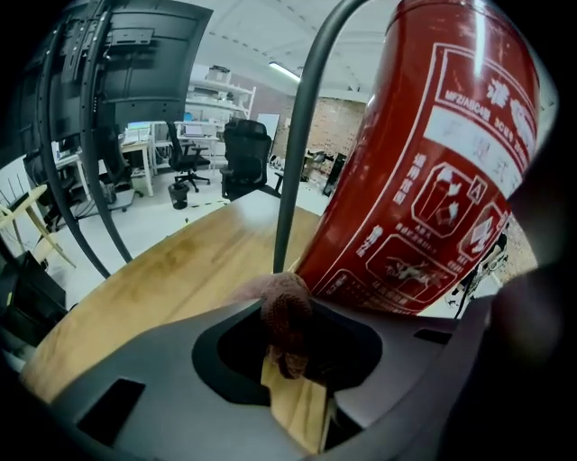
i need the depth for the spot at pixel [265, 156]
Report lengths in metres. It's about 1.42 m away.
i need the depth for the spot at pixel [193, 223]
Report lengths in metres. It's about 0.32 m away.
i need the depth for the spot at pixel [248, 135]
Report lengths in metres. It's about 1.21 m away.
